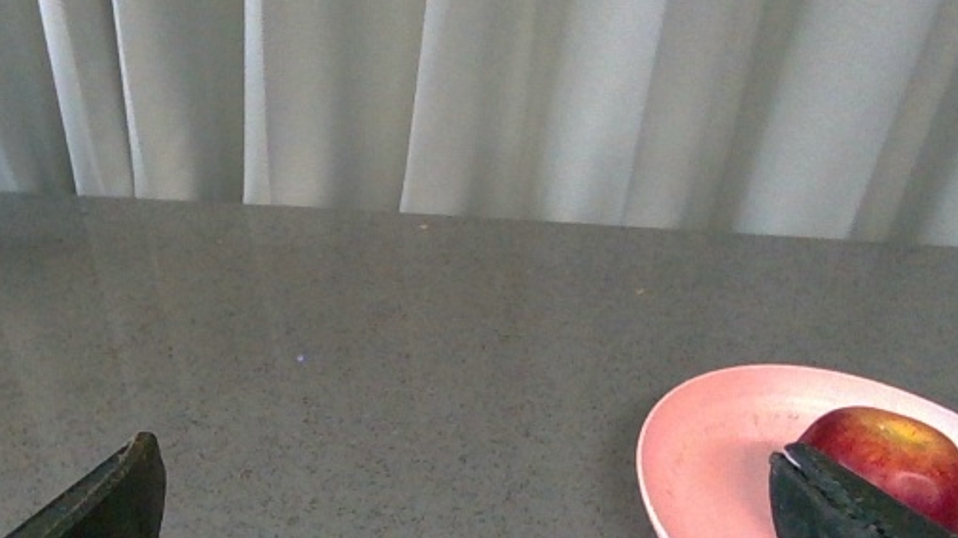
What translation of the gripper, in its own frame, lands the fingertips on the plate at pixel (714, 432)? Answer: right: 0.188 m, down: 0.225 m and forward: 0.279 m
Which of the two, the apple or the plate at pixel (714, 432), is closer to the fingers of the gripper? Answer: apple
